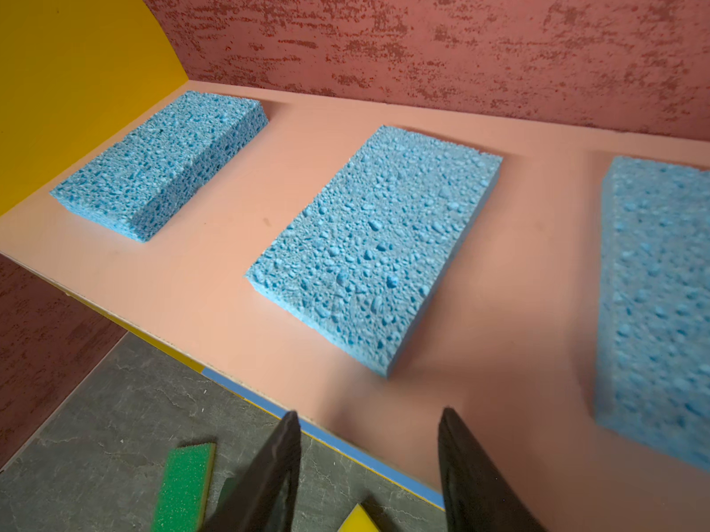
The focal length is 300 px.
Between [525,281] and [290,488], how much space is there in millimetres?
115

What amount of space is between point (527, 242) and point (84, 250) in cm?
24.5

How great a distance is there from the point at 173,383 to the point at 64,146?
0.459m

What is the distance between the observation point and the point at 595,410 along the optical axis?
9.7 cm

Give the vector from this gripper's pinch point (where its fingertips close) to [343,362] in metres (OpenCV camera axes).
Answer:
(-0.008, -0.013, 0.025)

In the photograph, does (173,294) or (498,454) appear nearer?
(498,454)

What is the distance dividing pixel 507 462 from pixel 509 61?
0.344 m

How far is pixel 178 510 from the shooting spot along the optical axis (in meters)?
0.439

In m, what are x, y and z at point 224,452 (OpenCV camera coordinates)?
(-0.207, 0.278, 0.490)

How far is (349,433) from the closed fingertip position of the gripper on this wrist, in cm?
1.4

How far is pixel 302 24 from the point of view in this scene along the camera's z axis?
0.379 m

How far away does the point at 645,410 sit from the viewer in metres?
0.085

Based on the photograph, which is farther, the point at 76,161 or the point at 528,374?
the point at 76,161

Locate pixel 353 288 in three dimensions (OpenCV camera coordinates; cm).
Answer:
(0.0, 0.9, 12.2)

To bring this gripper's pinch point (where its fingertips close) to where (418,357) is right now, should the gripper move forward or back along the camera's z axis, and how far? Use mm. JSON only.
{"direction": "forward", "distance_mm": 22}

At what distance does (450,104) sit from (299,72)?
0.226 metres

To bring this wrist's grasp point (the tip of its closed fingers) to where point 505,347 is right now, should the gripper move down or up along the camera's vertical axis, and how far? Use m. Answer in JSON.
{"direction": "up", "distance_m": 0.019}

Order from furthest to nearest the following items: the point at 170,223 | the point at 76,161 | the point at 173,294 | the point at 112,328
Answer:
1. the point at 112,328
2. the point at 76,161
3. the point at 170,223
4. the point at 173,294

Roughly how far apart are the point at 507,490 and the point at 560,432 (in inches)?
1.96

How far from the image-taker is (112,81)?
0.804ft

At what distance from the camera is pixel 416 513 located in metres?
0.409

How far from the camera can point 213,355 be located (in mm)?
132

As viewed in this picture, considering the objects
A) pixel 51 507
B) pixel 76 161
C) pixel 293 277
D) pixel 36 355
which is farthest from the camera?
pixel 36 355

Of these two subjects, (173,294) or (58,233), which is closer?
(173,294)

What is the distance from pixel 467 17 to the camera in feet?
0.947

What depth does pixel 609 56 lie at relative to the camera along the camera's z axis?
10.21 inches

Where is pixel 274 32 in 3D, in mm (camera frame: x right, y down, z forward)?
(-110, -299, 408)
